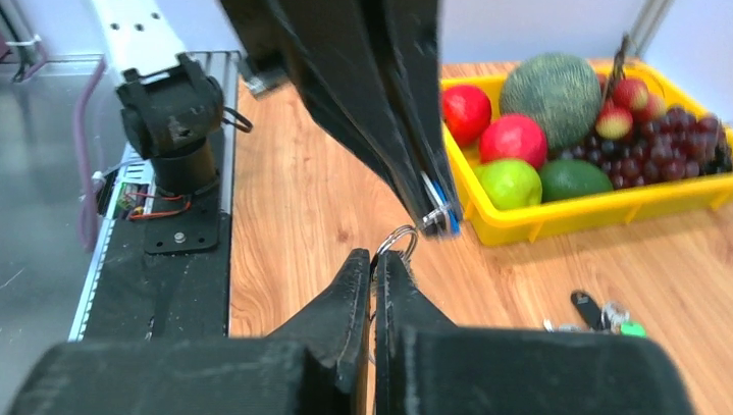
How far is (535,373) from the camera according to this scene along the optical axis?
0.105 ft

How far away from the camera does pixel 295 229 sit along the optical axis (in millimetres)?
472

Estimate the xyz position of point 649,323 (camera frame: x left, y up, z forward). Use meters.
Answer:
(-0.274, -0.112, 0.414)

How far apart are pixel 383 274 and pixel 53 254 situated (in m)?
0.44

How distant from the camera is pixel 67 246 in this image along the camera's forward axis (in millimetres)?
440

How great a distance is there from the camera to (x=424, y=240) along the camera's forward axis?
470 mm

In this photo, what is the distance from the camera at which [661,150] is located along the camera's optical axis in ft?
1.48

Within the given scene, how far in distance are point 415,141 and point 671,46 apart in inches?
32.74

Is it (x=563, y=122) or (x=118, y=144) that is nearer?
(x=563, y=122)

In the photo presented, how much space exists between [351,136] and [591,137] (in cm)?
44.5

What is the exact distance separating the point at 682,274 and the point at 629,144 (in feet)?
0.51

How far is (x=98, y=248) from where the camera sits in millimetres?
437

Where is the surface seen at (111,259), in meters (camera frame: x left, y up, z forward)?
(0.249, -0.051, 0.428)

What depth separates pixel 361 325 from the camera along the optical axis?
0.09 m

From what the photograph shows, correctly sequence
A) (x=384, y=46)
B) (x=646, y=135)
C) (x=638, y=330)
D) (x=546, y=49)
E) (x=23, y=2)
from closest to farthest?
(x=384, y=46), (x=638, y=330), (x=646, y=135), (x=23, y=2), (x=546, y=49)

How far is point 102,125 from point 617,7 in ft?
2.77

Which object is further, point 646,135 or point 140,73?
point 646,135

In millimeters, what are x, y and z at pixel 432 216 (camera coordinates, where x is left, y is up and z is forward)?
(-25, -3, 165)

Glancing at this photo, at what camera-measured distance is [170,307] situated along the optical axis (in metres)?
0.40

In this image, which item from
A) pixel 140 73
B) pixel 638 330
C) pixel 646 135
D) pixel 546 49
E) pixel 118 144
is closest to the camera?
pixel 140 73

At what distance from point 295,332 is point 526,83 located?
50.8 cm

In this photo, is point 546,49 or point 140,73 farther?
point 546,49

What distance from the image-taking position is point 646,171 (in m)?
0.47
